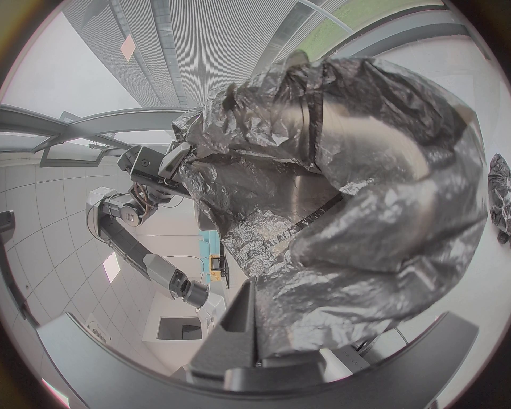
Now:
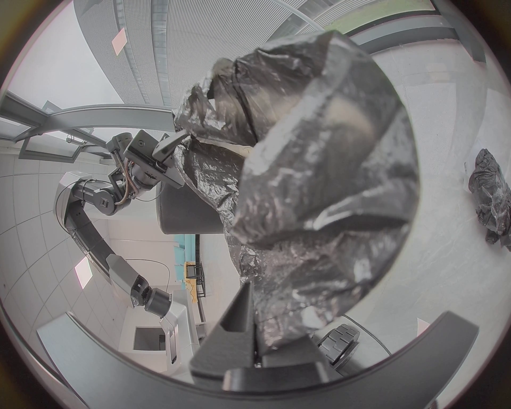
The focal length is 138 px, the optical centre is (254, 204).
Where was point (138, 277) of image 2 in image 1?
[177, 272]
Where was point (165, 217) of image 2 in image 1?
[202, 215]
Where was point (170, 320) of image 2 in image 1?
[207, 310]
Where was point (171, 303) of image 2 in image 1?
[209, 294]
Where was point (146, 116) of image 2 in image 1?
[168, 118]
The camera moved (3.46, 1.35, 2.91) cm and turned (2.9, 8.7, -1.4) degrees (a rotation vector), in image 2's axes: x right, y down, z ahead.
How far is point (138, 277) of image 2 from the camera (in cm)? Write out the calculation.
Match in image 1: (177, 272)
Lens distortion: too large to triangulate
Estimated depth: about 31.3 cm
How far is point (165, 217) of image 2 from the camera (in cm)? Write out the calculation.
Match in image 1: (202, 215)
Lens distortion: too large to triangulate
Estimated depth: about 34.9 cm
